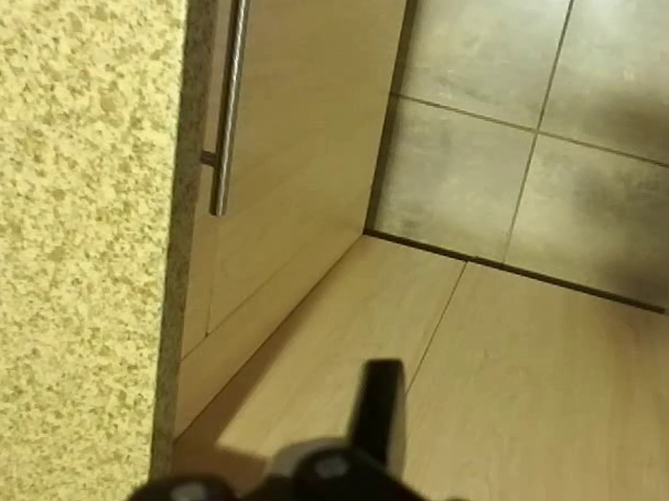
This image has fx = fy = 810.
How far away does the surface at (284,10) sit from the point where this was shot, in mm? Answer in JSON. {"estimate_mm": 714}
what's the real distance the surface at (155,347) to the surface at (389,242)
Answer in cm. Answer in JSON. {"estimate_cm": 75.7}
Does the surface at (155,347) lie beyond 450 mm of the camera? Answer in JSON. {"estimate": true}
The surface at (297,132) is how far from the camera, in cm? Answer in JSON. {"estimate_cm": 83.7}
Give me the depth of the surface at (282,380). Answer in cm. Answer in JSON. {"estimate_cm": 86.0}
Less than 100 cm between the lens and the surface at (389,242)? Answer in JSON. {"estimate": false}
